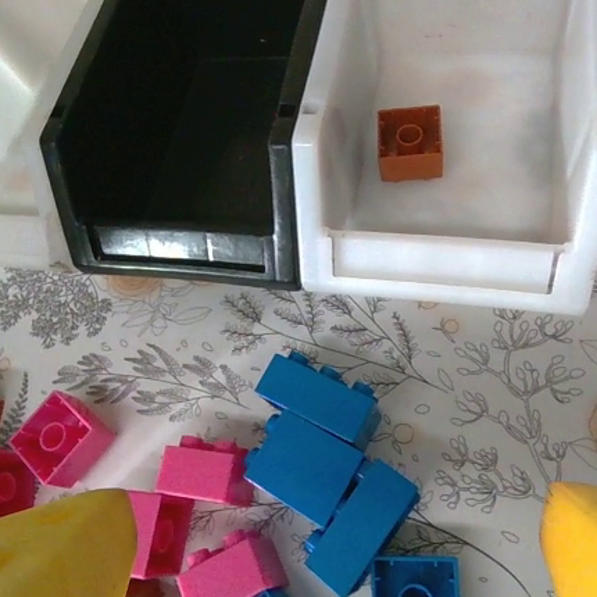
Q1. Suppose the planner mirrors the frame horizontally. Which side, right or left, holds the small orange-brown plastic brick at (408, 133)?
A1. left

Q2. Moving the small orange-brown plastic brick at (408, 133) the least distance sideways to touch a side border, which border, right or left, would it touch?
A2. right

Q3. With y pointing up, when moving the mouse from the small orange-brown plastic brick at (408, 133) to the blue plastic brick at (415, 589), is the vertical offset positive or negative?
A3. negative

